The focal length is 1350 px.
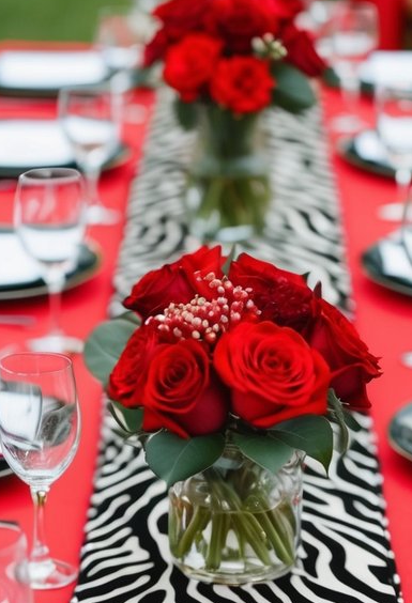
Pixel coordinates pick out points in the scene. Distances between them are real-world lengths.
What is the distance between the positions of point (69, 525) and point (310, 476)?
274mm

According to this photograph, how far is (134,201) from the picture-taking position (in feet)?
7.33

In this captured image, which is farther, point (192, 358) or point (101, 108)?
point (101, 108)

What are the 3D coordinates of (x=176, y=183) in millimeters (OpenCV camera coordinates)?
(-50, -198, 2288)

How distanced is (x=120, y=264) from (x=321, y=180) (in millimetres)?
488

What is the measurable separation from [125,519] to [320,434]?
314 millimetres

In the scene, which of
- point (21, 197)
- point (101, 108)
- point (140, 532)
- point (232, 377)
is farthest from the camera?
point (101, 108)

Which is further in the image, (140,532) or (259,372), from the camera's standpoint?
(140,532)

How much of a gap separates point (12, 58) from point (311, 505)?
5.78 ft

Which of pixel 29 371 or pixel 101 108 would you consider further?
pixel 101 108

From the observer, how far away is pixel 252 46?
1.94 meters

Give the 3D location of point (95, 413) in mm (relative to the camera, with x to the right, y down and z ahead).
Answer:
(-130, 132, 1589)

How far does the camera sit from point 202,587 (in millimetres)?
1229

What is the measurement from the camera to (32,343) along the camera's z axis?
68.3 inches

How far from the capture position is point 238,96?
1.88m

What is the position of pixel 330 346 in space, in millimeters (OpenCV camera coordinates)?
(106, 39, 1152)

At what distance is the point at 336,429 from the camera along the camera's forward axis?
1.66 meters

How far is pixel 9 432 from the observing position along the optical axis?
1.19 metres

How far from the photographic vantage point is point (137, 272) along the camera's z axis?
6.39 ft

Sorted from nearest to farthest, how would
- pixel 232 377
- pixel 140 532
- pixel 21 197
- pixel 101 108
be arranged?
pixel 232 377
pixel 140 532
pixel 21 197
pixel 101 108

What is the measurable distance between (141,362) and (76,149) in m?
1.01

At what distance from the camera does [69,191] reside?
64.5 inches

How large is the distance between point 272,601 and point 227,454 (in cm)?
15
